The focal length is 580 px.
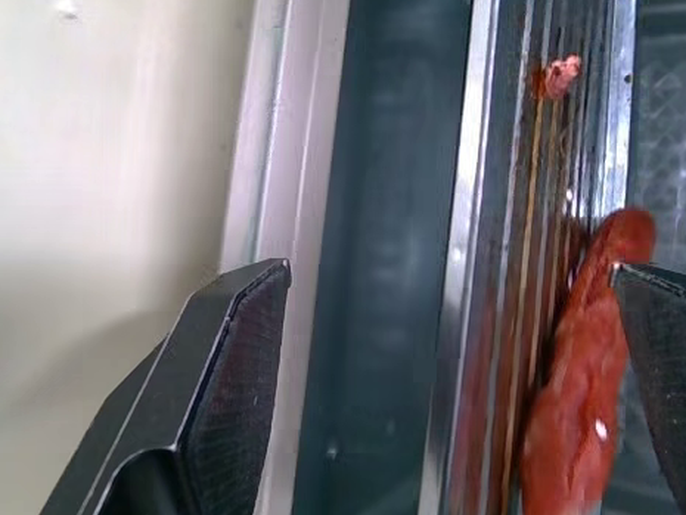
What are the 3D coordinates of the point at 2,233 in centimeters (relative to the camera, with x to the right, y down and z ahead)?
(-6.1, -0.4, 10.4)

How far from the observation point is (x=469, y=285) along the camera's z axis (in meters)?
0.11

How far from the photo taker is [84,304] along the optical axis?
0.12 m

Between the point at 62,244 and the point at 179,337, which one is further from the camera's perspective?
the point at 62,244

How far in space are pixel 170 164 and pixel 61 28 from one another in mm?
34

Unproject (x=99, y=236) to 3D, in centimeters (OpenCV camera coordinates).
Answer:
(-5.0, -0.4, 12.1)

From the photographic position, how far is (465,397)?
0.11 m

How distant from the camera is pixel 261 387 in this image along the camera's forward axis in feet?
0.28

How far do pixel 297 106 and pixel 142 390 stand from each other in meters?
0.07

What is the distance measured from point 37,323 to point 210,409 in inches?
2.38

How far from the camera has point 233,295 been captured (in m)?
0.08

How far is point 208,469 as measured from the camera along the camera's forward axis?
0.07 m

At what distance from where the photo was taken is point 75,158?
0.12 meters

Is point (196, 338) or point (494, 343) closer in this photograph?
point (196, 338)

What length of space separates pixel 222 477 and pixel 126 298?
6.7 cm

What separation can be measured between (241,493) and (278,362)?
0.03 m

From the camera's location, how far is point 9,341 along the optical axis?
0.11 metres

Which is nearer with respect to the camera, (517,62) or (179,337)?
(179,337)

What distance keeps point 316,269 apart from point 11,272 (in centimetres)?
5.7

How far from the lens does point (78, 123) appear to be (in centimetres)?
11.7

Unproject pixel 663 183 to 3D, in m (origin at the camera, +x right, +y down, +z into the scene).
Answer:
(0.166, -0.038, 0.295)
